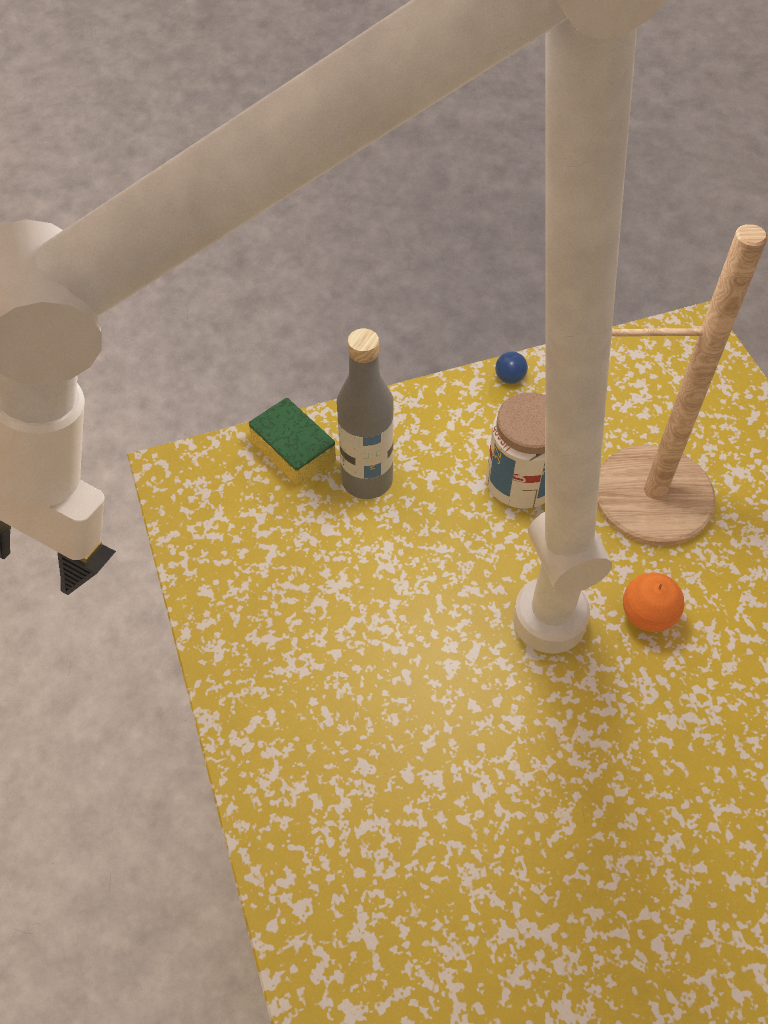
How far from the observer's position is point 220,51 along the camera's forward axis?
2.87 m

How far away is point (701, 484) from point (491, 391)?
27.5cm

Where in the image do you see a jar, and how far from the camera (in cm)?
(518, 452), 109.2 cm

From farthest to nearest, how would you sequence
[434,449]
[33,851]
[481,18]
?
[33,851]
[434,449]
[481,18]

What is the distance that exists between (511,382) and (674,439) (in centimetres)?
25.1

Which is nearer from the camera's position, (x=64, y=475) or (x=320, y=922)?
(x=64, y=475)

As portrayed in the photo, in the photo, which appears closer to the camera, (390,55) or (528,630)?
(390,55)

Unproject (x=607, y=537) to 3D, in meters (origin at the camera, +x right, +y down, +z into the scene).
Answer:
(0.250, 0.028, 1.152)

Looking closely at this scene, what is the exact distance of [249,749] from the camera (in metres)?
1.02

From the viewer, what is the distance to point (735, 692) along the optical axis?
1.05 metres

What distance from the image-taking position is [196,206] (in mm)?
504

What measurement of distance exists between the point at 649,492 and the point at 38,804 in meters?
1.13

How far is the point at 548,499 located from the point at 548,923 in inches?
15.06

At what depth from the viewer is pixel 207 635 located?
108.6 cm

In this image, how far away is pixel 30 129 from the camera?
2.68m

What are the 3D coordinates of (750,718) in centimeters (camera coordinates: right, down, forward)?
(36.7, 20.7, 103.2)

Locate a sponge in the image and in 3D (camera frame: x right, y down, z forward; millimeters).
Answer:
[292, 441], at (-105, -81, 1181)

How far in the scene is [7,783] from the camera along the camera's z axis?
1713 mm

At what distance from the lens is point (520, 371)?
4.098 ft
